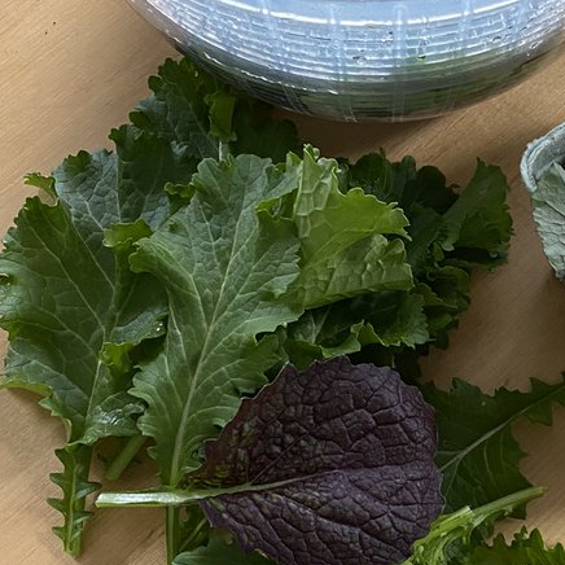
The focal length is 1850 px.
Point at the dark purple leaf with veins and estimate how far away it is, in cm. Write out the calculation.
Pixel: (328, 469)
Edge pixels: (201, 498), (434, 447)
Size in the image = √((434 - 201)² + (498 - 447)²) = 239 px
Physical size ≈ 9.6 cm
Distance = focal length × physical size / size in the image = 1850 × 9.6 / 239 = 74.3 cm
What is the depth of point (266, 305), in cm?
76.5
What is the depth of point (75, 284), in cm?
80.6
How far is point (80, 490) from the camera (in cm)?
80.4
